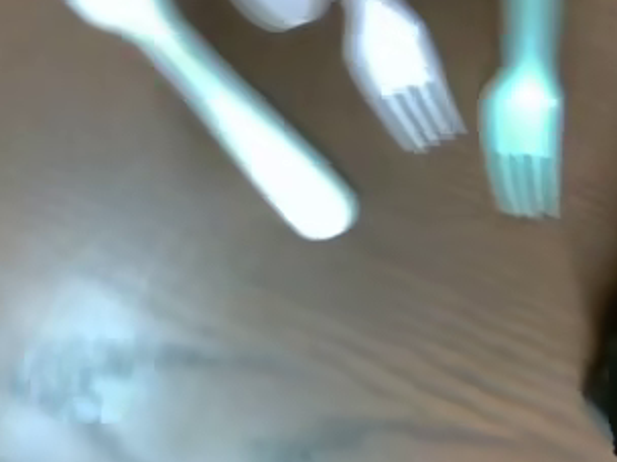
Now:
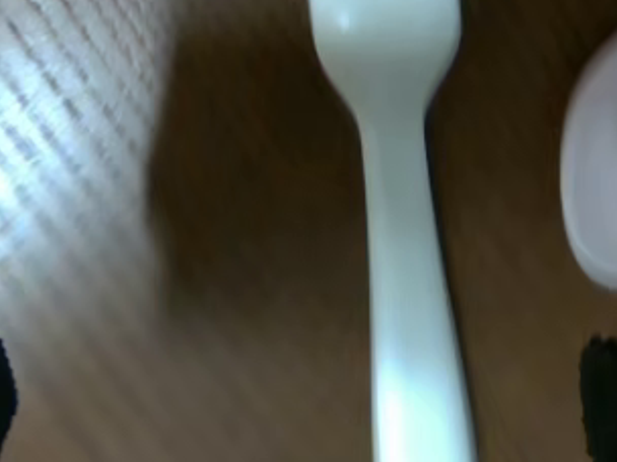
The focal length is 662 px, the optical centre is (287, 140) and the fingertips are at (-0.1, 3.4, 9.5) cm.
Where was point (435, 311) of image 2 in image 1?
[247, 103]
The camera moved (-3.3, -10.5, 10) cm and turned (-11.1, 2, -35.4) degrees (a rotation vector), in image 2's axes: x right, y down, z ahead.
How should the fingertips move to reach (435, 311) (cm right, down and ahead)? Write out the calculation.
In image 1: (247, 103)
Lens distortion: small
Without the rotation = (247, 103) rotated by (11.1, -2, 35.4) degrees = (293, -45)
Disparity in y = -45 - 311 = -356 px
Pixels from centre = -45 - 140 = -185 px
Depth = (focal length × move down - pixels from centre × move ahead) / disparity = (662 × (-10.5) - (-185) × 10) / (-356) = (-6951 - (-1850)) / (-356) = -5101 / (-356) = 14.3 cm
Right of the camera = (x - centre x) × depth / focal length = (435 - 287) × 14.3 / 662 = 3.2 cm
Down from the camera = (y - centre y) × depth / focal length = (311 - 140) × 14.3 / 662 = 3.7 cm
Offset = (right, down, depth) - fingertips = (3.2, 3.7, 14.3) - (-0.1, 3.4, 9.5) = (3.3, 0.3, 4.8) cm
If I closed now, would that point be between the fingertips? no
